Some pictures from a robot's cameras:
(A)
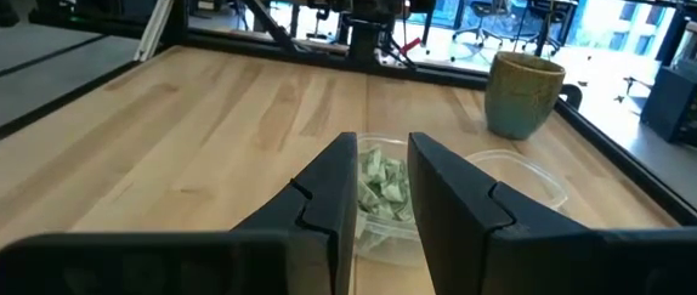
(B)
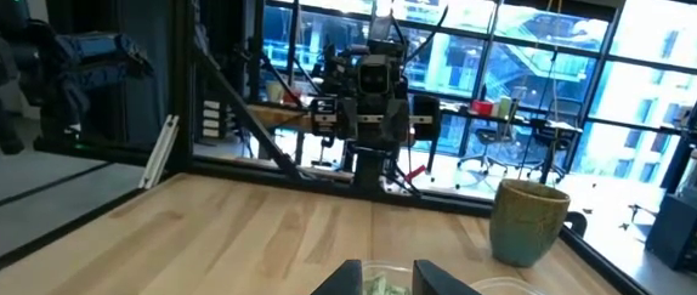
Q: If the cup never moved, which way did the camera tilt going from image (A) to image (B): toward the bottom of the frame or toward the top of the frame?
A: toward the top of the frame
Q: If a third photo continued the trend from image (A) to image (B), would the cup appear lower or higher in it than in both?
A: lower
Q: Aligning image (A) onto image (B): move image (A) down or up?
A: down
